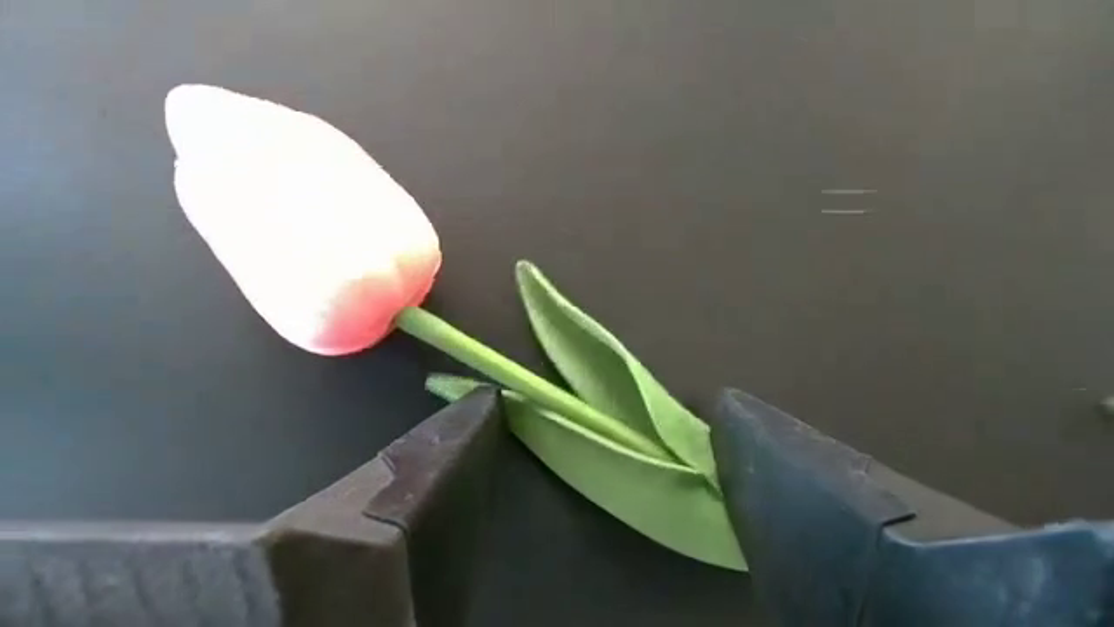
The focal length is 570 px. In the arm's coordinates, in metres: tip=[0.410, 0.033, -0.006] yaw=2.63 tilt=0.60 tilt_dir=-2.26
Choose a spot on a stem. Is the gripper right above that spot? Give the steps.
Stem: at (542, 394)
Spot straight below the gripper: (613, 417)
Error right in the image ≈ -0.014 m
Error up in the image ≈ 0.002 m
Image right, in the arm's axes = (cos(yaw), sin(yaw)) = (cos(2.63), sin(2.63)) = (-0.872, 0.490)
Image up, in the arm's axes = (-sin(yaw), cos(yaw)) = (-0.490, -0.872)
Move = error right * image right + error up * image up = -0.014 * (-0.872, 0.490) + 0.002 * (-0.490, -0.872) = (0.011, -0.009) m
Target = tip + move = (0.410, 0.033) + (0.011, -0.009) = (0.421, 0.024) m
Length of the move = sqrt(0.011^2 + (-0.009)^2) = 0.014 m
Lined up (within 0.02 m)? 0.014 < 0.02, so yes
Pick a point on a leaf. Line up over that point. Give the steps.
Leaf: at (610, 392)
Spot straight below the gripper: (613, 417)
Error right in the image ≈ -0.002 m
Error up in the image ≈ 0.003 m
Image right, in the arm's axes = (cos(yaw), sin(yaw)) = (cos(2.63), sin(2.63)) = (-0.872, 0.490)
Image up, in the arm's axes = (-sin(yaw), cos(yaw)) = (-0.490, -0.872)
Move = error right * image right + error up * image up = -0.002 * (-0.872, 0.490) + 0.003 * (-0.490, -0.872) = (0.000, -0.004) m
Target = tip + move = (0.410, 0.033) + (0.000, -0.004) = (0.410, 0.029) m
Length of the move = sqrt(0.000^2 + (-0.004)^2) = 0.004 m
Lined up to begin with (within 0.02 m)? 0.004 < 0.02, so yes
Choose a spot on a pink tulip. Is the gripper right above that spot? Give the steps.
Pink tulip: at (305, 216)
Spot straight below the gripper: (613, 417)
Error right in the image ≈ -0.051 m
Error up in the image ≈ 0.028 m
Image right, in the arm's axes = (cos(yaw), sin(yaw)) = (cos(2.63), sin(2.63)) = (-0.872, 0.490)
Image up, in the arm's axes = (-sin(yaw), cos(yaw)) = (-0.490, -0.872)
Move = error right * image right + error up * image up = -0.051 * (-0.872, 0.490) + 0.028 * (-0.490, -0.872) = (0.031, -0.049) m
Target = tip + move = (0.410, 0.033) + (0.031, -0.049) = (0.441, -0.016) m
Length of the move = sqrt(0.031^2 + (-0.049)^2) = 0.058 m
Lined up (within 0.02 m)? 0.058 >= 0.02, so no
